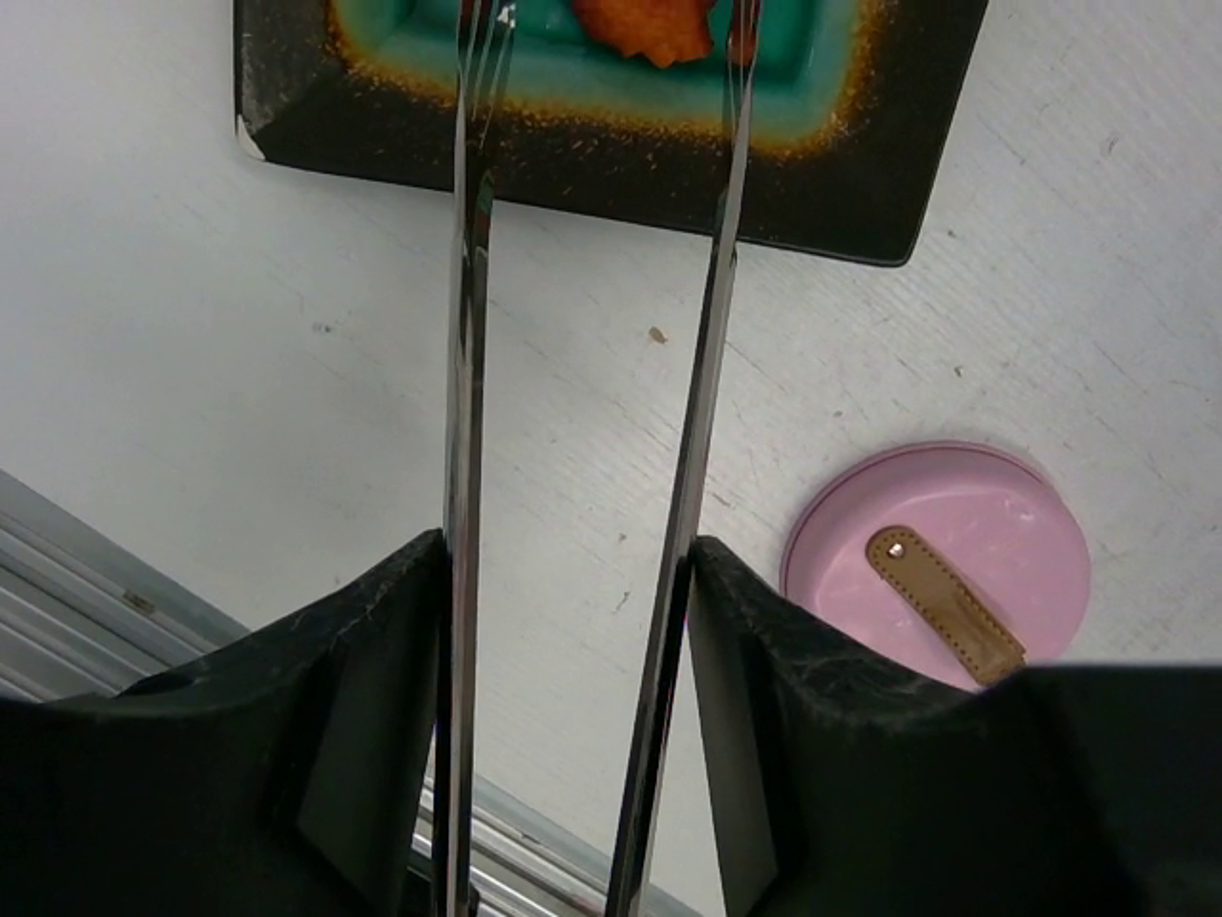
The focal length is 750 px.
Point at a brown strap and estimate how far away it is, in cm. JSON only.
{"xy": [902, 554], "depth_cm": 26.1}
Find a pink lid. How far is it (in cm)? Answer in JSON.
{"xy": [974, 501], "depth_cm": 25.4}
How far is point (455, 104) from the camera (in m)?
0.224
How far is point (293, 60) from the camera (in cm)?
21.8
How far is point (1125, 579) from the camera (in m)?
0.288
